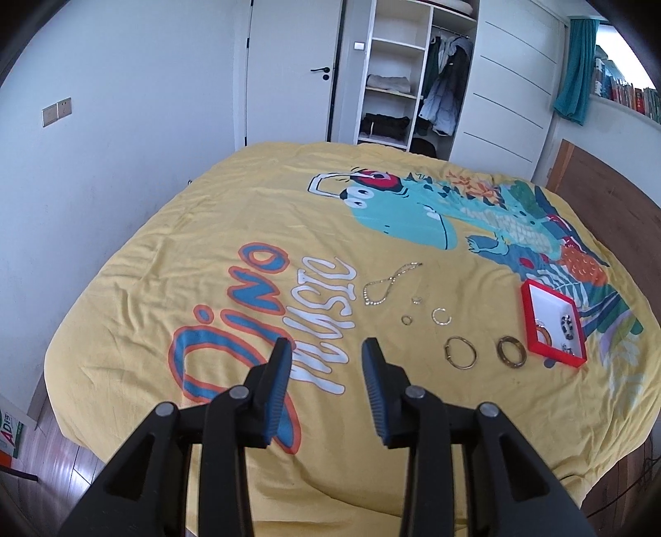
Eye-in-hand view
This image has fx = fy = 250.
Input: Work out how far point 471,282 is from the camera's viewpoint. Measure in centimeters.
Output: 53.2 centimeters, roughly.
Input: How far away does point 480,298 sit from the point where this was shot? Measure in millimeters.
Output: Depth: 501 millimeters.
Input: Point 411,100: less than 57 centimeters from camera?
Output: no
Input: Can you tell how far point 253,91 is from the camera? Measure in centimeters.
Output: I'd say 175.6 centimeters.
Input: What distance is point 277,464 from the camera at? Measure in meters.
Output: Close to 0.245 meters.
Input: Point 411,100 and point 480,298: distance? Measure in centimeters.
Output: Close to 161.8 centimeters.
